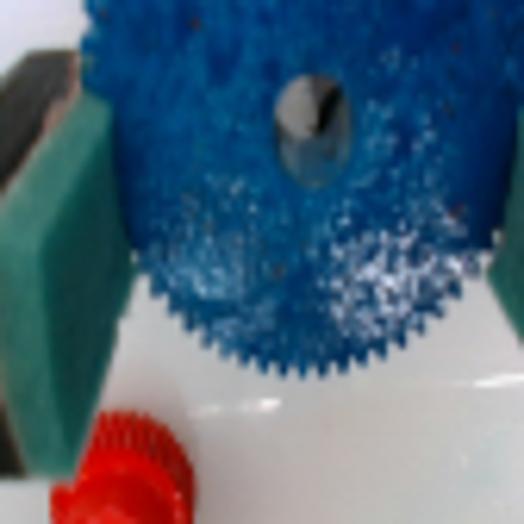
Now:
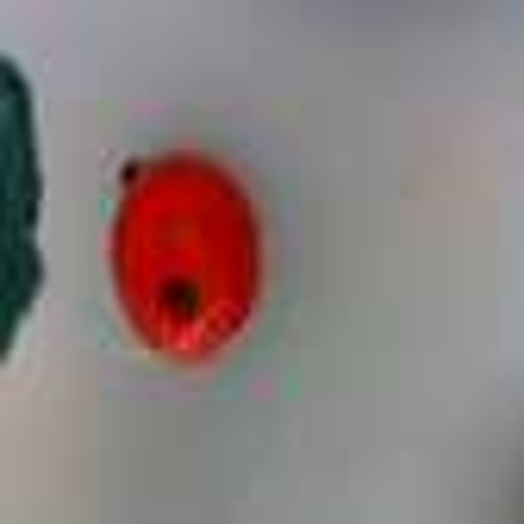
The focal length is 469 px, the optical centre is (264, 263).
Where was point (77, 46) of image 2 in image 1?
out of view
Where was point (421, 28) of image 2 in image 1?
out of view
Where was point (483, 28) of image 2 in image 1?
out of view
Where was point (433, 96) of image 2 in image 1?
out of view
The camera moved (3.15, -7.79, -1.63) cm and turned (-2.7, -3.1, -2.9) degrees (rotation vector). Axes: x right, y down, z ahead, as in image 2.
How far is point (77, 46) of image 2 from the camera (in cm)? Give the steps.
Match in image 1: out of view, so can't triangulate
Depth by eye: about 26.3 cm
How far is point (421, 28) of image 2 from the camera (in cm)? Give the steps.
Match in image 1: out of view, so can't triangulate
Depth by eye: about 24.4 cm
